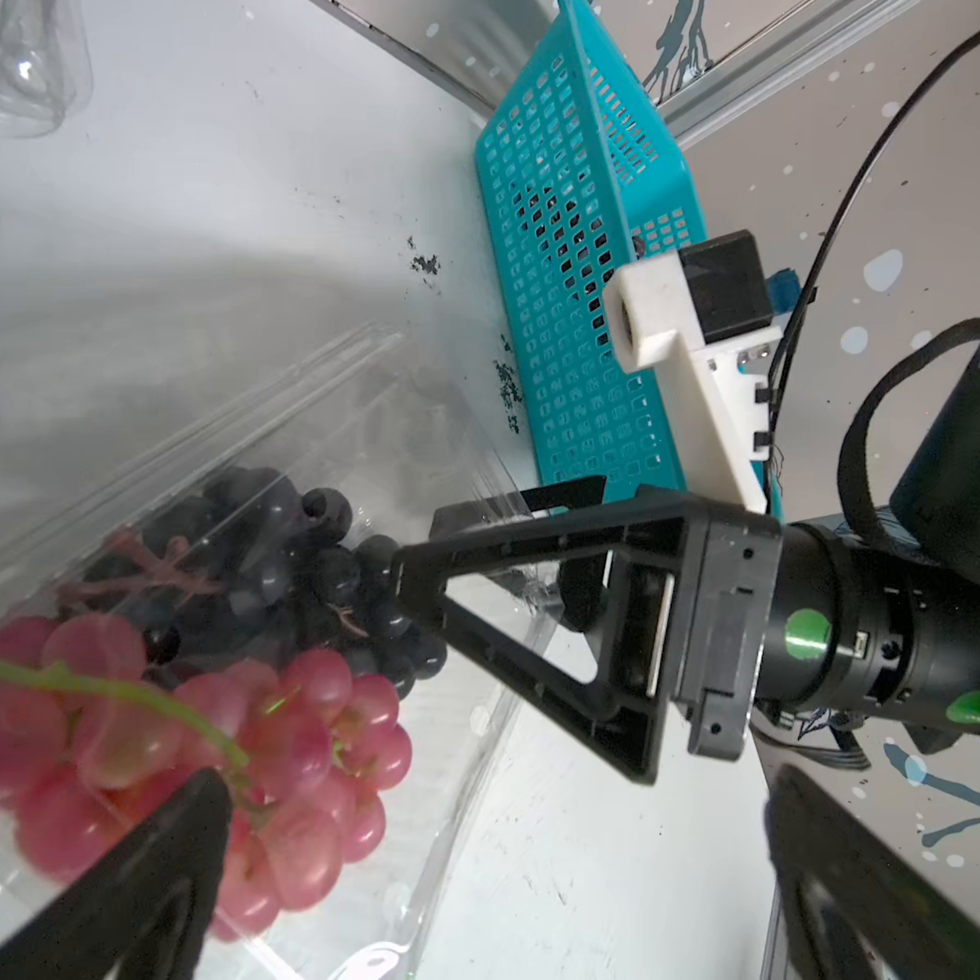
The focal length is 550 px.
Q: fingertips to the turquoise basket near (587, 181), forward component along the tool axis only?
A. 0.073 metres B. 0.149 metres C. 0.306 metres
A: C
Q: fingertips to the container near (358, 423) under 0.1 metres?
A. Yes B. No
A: B
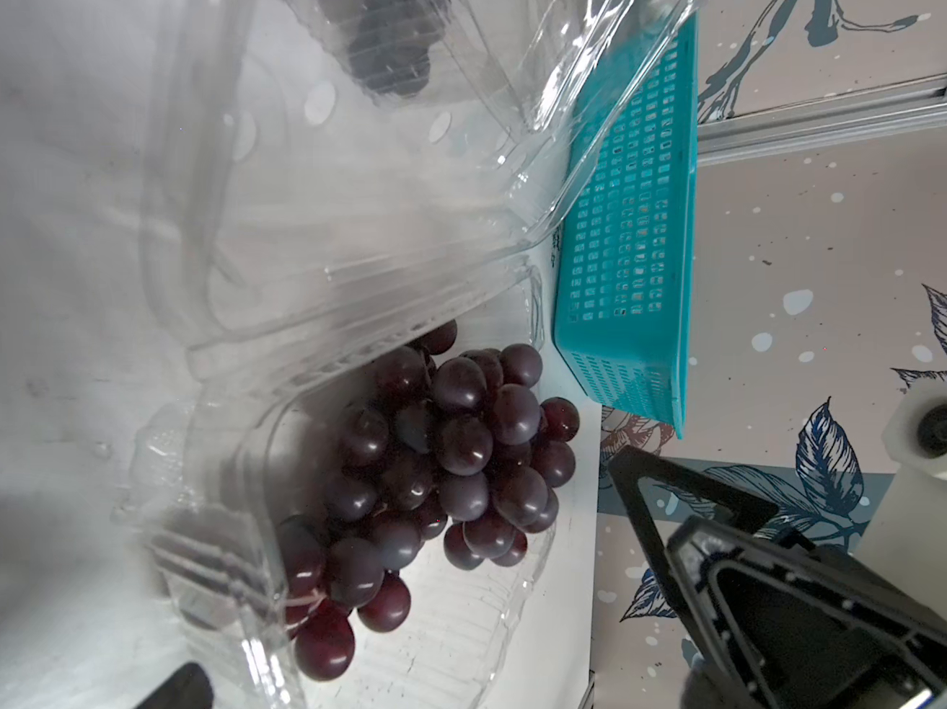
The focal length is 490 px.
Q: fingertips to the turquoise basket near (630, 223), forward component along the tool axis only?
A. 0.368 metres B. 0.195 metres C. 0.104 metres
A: A
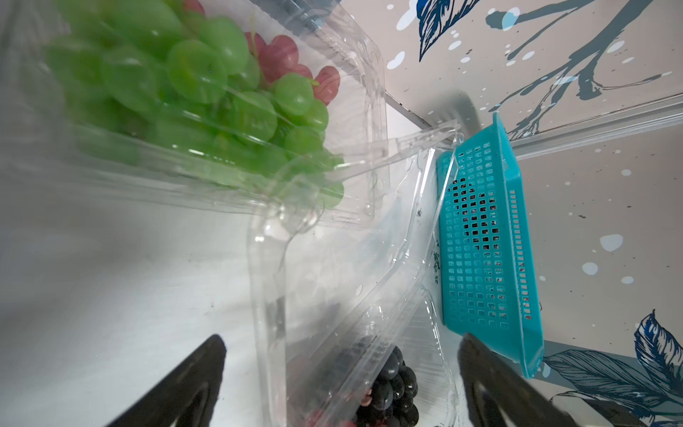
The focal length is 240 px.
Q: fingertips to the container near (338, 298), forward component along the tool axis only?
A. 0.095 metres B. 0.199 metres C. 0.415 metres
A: A
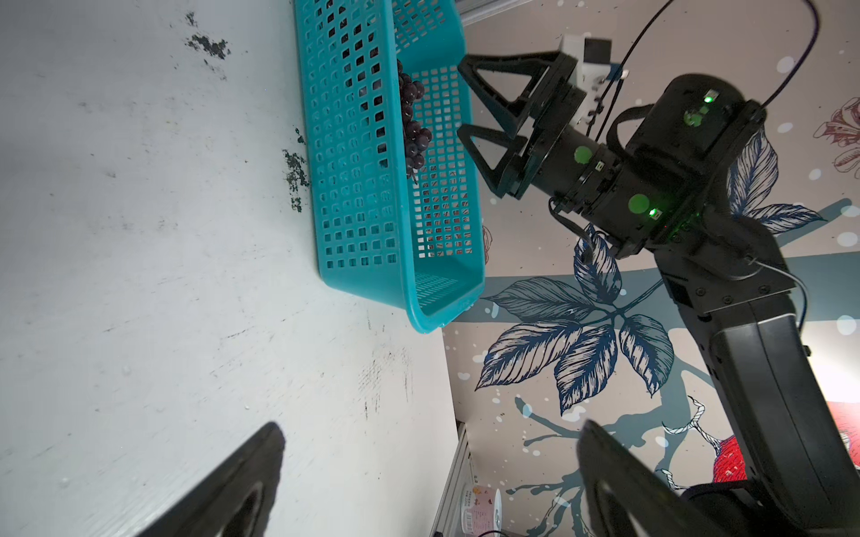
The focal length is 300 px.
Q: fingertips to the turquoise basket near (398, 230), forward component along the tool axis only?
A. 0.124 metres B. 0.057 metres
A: A
